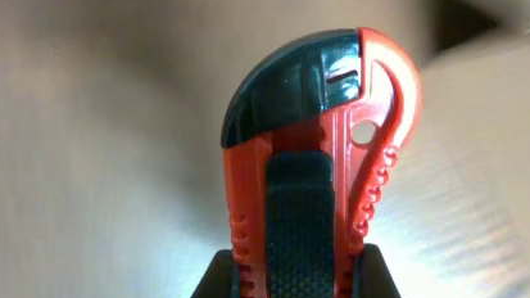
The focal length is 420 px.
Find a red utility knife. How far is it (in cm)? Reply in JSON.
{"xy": [336, 81], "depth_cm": 7.5}
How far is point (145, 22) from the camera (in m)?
0.215
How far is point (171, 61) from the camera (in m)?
0.217
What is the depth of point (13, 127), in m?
0.204
